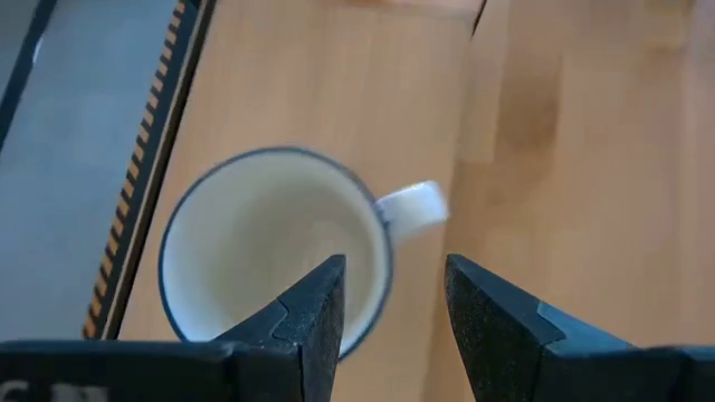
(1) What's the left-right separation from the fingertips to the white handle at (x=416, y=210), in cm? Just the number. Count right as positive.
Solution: 1
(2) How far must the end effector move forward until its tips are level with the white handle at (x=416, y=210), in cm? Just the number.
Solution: 4
